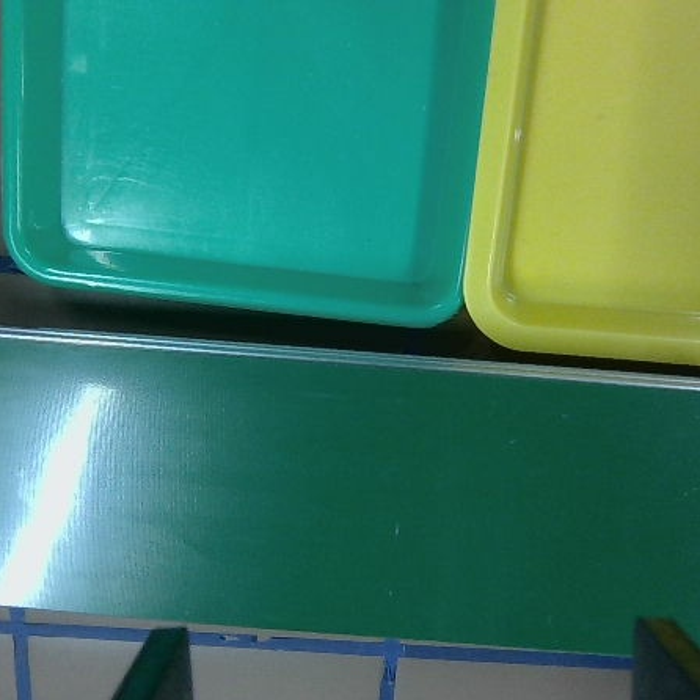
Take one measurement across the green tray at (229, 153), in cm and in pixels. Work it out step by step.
Physical size ≈ 24.5 cm
Opposite edges: (5, 163), (474, 163)
Size in the image = 474 - 5 = 469 px
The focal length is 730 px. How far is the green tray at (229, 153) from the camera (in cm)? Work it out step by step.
Distance = focal length · physical size / size in the image = 730 · 24.5 / 469 = 38.1 cm
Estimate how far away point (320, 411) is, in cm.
35.9
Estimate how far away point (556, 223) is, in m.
0.399
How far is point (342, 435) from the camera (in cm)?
36.2
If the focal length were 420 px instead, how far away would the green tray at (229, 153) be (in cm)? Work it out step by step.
Distance = focal length · physical size / size in the image = 420 · 24.5 / 469 = 21.9 cm
